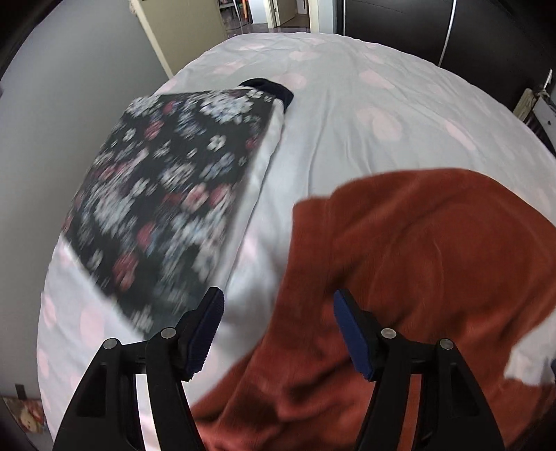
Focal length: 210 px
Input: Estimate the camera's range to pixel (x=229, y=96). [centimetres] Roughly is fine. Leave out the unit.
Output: 27
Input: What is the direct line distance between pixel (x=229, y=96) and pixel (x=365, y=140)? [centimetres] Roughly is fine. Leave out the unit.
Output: 22
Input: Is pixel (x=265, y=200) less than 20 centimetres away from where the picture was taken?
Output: no
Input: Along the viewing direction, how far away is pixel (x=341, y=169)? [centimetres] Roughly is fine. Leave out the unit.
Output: 28
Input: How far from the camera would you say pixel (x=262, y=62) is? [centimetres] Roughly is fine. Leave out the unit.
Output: 43
